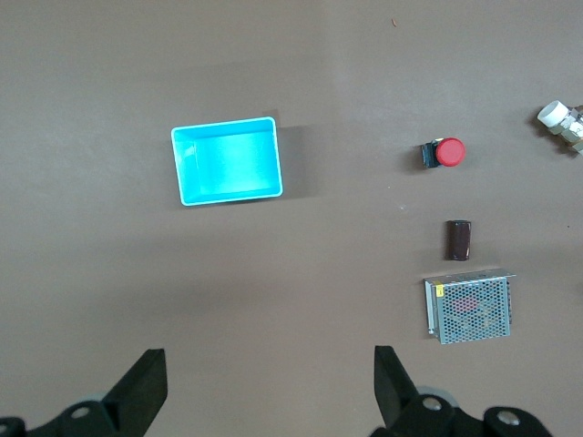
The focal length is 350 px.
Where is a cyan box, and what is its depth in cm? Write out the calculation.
Pixel: (228, 186)
Endpoints: (175, 168), (278, 156)
Size in pixels = sqrt((278 - 175)^2 + (168 - 156)^2) = 104 px
Physical size: about 15.5 cm
Depth = focal length * physical size / size in pixels = 350 * 15.5 / 104 = 52.2 cm
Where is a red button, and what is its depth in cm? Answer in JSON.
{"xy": [448, 152], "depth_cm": 47.4}
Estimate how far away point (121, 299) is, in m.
0.592
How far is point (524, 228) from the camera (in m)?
0.562
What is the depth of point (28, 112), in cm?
55.2
